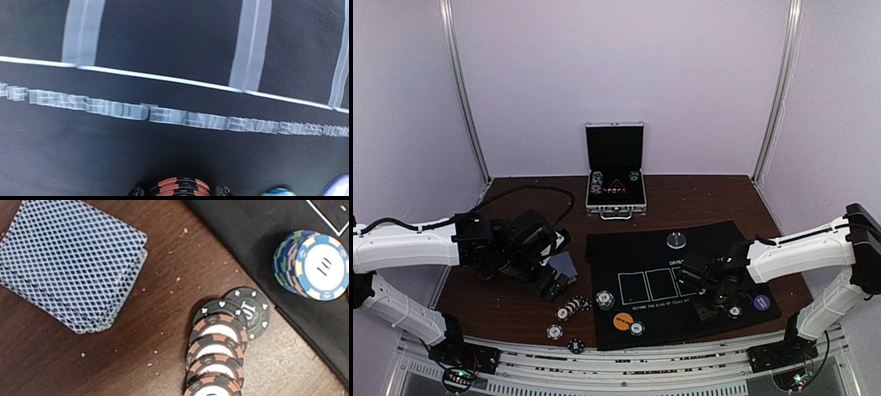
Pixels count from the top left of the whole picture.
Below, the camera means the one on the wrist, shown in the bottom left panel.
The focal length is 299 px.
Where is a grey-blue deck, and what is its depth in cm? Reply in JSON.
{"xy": [68, 256], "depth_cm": 18.6}
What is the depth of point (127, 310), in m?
0.21
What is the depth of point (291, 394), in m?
0.20
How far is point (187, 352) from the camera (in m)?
0.20
